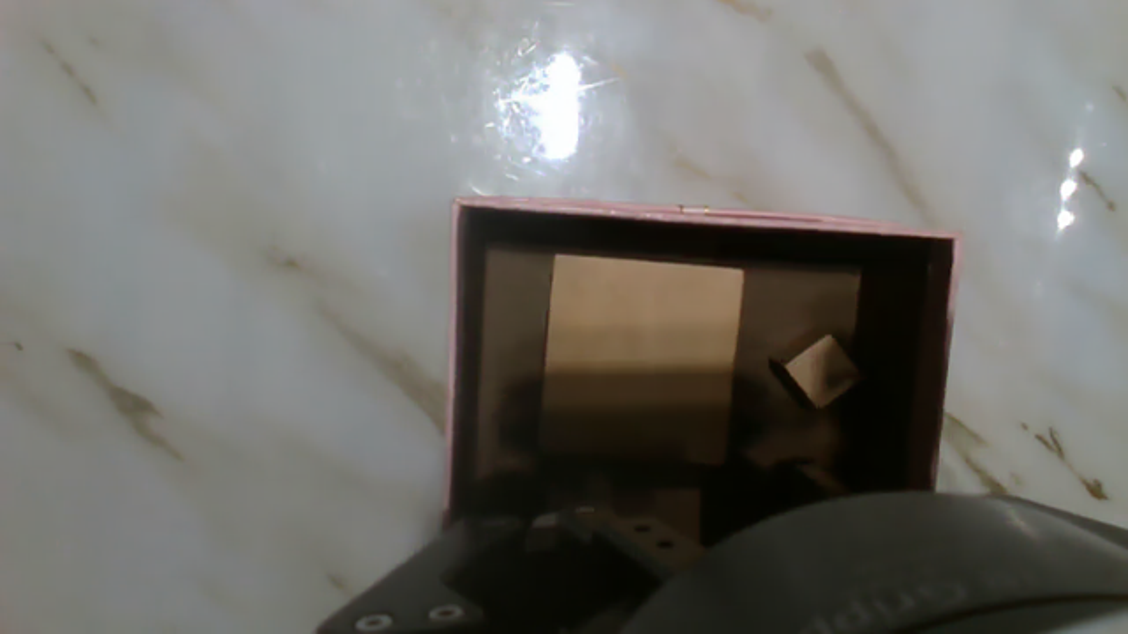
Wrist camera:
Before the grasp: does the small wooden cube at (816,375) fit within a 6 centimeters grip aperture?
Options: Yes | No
Yes
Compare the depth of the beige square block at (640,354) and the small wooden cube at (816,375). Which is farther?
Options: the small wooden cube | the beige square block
the small wooden cube
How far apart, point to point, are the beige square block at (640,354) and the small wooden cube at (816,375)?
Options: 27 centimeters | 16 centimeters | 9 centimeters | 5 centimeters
9 centimeters
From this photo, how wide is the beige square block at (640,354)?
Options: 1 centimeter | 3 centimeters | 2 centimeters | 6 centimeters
6 centimeters
